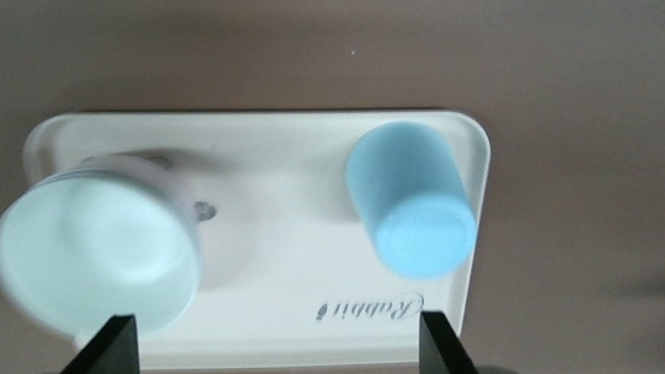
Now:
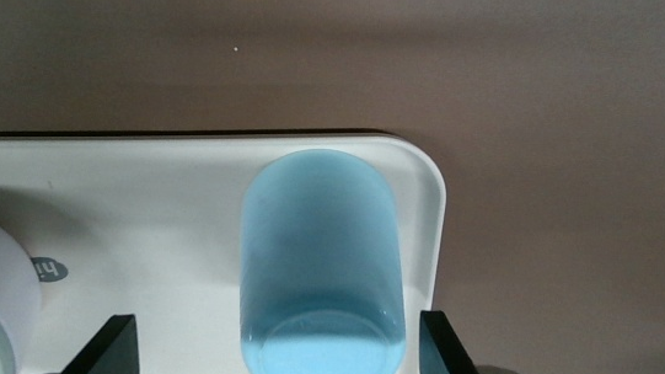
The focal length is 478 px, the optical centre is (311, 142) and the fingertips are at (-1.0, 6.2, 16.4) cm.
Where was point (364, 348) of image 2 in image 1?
[452, 234]
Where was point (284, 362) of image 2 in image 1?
[402, 244]
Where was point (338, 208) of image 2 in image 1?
[423, 154]
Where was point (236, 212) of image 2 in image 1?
[342, 167]
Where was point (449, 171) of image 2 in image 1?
[492, 136]
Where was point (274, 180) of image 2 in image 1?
[375, 140]
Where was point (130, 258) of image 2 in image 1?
[263, 203]
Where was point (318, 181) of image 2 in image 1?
[407, 139]
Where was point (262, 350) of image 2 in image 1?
[389, 235]
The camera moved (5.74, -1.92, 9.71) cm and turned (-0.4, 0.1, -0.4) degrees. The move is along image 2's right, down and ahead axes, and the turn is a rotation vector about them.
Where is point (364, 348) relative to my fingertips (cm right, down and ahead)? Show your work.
Same point in image 1: (452, 234)
Lens distortion: small
With the camera's turn undone = (452, 234) rotated by (0.4, -0.1, 0.4) degrees = (450, 231)
Parallax in y = 231 − 348 = -117 px
Pixels from centre = 231 − 142 = 89 px
Depth = (focal length × move down − pixels from centre × move ahead) / parallax = (478 × (-1.92) − 89 × 9.71) / (-117) = (-917.76 − 864.19) / (-117) = -1781.95 / (-117) = 15.2 cm
Right of the camera = (x − centre x) × depth / focal length = (364 − 311) × 15.2 / 478 = 1.7 cm
Down from the camera = (y − centre y) × depth / focal length = (348 − 142) × 15.2 / 478 = 6.6 cm
Offset = (right, down, depth) − fingertips = (1.7, 6.6, 15.2) − (-1.0, 6.2, 16.4) = (2.7, 0.4, -1.2) cm
Between the fingers? maybe
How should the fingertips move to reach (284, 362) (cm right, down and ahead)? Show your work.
Same point in image 1: (402, 244)
Lens distortion: small
With the camera's turn undone = (402, 244) rotated by (0.4, -0.1, 0.4) degrees = (400, 241)
Parallax in y = 241 − 362 = -121 px
Pixels from centre = 241 − 142 = 99 px
Depth = (focal length × move down − pixels from centre × move ahead) / parallax = (478 × (-1.92) − 99 × 9.71) / (-121) = (-917.76 − 961.29) / (-121) = -1879.05 / (-121) = 15.5 cm
Right of the camera = (x − centre x) × depth / focal length = (284 − 311) × 15.5 / 478 = -0.9 cm
Down from the camera = (y − centre y) × depth / focal length = (362 − 142) × 15.5 / 478 = 7.1 cm
Offset = (right, down, depth) − fingertips = (-0.9, 7.1, 15.5) − (-1.0, 6.2, 16.4) = (0.1, 0.9, -0.9) cm
Between the fingers? yes
